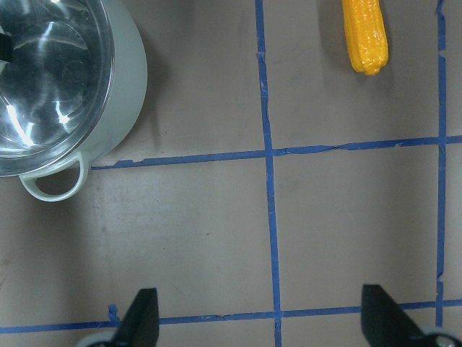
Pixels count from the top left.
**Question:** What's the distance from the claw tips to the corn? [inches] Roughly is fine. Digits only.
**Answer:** 14

